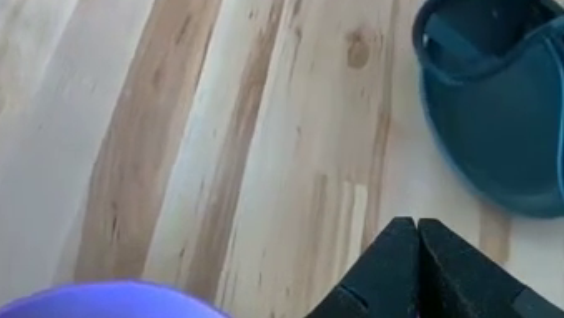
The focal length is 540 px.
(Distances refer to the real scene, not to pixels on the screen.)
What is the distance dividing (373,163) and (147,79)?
0.166m

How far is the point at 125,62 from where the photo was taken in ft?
1.230

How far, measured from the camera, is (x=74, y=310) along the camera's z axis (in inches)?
11.87

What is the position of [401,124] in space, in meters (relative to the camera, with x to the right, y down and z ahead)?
(0.094, -0.027, 0.412)

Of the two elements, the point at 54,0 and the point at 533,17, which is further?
the point at 54,0

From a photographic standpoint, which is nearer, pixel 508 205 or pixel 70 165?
pixel 70 165

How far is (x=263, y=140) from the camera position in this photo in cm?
38.0

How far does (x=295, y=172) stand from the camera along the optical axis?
37.7 cm

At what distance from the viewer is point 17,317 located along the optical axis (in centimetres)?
29.0

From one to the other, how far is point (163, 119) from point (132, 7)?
0.279 feet

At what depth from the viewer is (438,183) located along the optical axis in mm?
402

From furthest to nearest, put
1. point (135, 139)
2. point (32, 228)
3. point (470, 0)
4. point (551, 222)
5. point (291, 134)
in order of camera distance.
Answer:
point (551, 222) → point (291, 134) → point (135, 139) → point (32, 228) → point (470, 0)

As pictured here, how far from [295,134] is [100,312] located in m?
0.166

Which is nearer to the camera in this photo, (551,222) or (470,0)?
(470,0)

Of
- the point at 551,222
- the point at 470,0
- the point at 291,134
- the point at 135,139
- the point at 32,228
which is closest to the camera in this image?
the point at 470,0

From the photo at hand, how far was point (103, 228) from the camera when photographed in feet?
1.103

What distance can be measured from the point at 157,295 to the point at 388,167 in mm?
183

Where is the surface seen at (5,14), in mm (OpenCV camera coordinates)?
(-170, -91, 366)

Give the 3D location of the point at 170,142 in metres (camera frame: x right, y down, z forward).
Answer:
(-0.070, -0.011, 0.364)

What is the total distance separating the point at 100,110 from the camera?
36.0 cm

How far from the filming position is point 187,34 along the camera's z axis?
1.289 ft

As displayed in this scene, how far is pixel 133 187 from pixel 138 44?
0.100 m

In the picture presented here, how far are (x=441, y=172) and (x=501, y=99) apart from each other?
94mm
